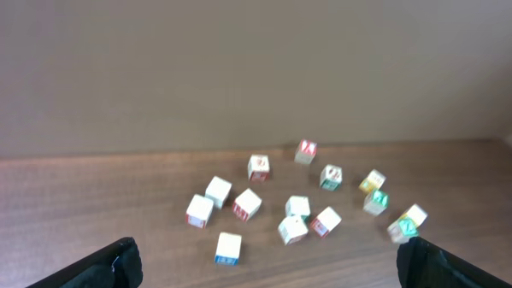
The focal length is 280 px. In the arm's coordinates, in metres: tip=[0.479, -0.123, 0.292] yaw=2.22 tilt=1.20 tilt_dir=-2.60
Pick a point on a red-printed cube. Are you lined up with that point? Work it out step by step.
Red-printed cube: pixel (325, 222)
Spot straight below the gripper: below the image
Gap right in the image ≈ 0.154 m
Gap up in the image ≈ 0.171 m
Image right, in the arm's axes = (cos(yaw), sin(yaw)) = (cos(2.22), sin(2.22)) = (-0.605, 0.797)
Image up, in the arm's axes = (-sin(yaw), cos(yaw)) = (-0.797, -0.605)
Move = gap right × image right + gap up × image up = 0.154 × (-0.605, 0.797) + 0.171 × (-0.797, -0.605) = (-0.229, 0.019) m
Goal = tip + move = (0.479, -0.123) + (-0.229, 0.019) = (0.250, -0.104) m
Distance to move = √((-0.229)² + 0.019²) = 0.230 m
Lined up (within 0.02 m)? 0.230 ≥ 0.02, so no
